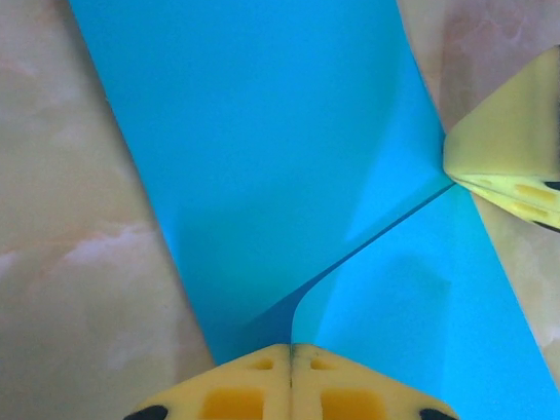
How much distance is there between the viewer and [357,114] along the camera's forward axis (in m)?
0.12

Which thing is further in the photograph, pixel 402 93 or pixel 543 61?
pixel 402 93

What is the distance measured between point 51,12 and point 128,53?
0.058 ft

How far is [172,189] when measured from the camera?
9.3 centimetres

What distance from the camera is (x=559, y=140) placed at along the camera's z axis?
0.10 metres

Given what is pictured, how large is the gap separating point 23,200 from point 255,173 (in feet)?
0.17

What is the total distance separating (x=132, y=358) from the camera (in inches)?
3.28

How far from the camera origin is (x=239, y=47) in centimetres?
10.8

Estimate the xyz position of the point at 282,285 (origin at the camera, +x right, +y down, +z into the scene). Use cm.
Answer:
(0.1, 1.9, 9.9)

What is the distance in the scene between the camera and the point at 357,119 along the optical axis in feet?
0.39

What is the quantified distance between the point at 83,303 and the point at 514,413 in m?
0.13

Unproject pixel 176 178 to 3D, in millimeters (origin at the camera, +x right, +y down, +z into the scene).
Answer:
(-24, -7, 94)

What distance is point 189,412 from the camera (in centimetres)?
6.3

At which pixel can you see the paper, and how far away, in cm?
(256, 122), 10.6 cm

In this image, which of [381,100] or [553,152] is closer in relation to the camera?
[553,152]

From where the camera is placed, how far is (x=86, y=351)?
0.08 m

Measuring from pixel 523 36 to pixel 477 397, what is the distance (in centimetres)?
14.6

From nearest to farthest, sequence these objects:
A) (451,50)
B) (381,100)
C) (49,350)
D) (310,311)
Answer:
(49,350) < (310,311) < (381,100) < (451,50)
